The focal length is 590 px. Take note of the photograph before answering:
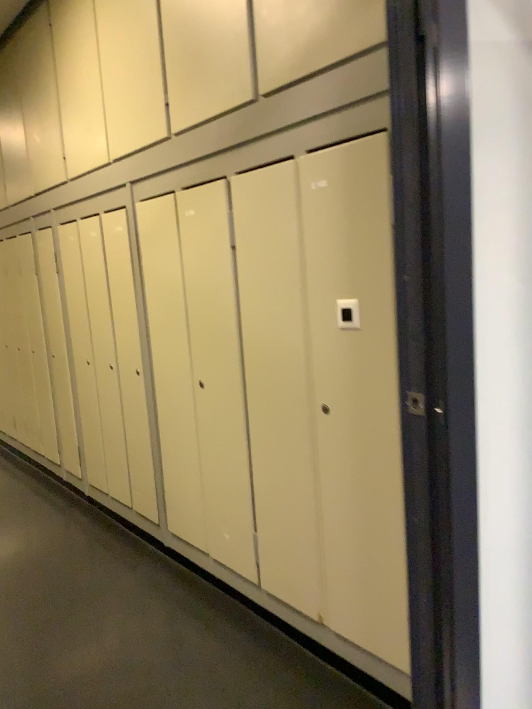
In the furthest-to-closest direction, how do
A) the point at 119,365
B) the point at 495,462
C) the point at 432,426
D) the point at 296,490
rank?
the point at 119,365
the point at 296,490
the point at 495,462
the point at 432,426

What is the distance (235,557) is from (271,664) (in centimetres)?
45

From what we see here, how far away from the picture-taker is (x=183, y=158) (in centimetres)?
238

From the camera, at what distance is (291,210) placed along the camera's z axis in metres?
1.89

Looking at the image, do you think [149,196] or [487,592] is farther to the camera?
[149,196]

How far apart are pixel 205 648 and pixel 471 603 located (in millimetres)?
1281

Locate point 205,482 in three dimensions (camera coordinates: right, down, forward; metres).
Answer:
(-0.26, 0.59, 2.57)

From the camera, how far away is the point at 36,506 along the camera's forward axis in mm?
3818

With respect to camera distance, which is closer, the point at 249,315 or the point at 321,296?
the point at 321,296

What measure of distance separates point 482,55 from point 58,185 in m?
2.73

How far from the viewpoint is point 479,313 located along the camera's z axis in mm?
1412

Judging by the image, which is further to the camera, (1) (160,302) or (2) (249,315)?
(1) (160,302)

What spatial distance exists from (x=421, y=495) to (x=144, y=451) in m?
1.86

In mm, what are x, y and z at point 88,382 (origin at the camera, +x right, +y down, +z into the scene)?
(-1046, 211, 3494)

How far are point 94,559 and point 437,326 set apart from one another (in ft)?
7.96

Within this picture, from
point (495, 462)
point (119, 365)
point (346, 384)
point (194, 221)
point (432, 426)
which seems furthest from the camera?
point (119, 365)

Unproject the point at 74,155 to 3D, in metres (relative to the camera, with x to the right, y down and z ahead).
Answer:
(-1.03, -1.04, 3.20)

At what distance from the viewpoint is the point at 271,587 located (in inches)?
89.5

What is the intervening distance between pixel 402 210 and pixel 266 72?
2.77ft

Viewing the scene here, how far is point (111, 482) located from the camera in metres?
3.43

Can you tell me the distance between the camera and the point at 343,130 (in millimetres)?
1689

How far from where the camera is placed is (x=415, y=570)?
1.48m

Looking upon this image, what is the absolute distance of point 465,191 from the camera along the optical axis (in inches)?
48.3
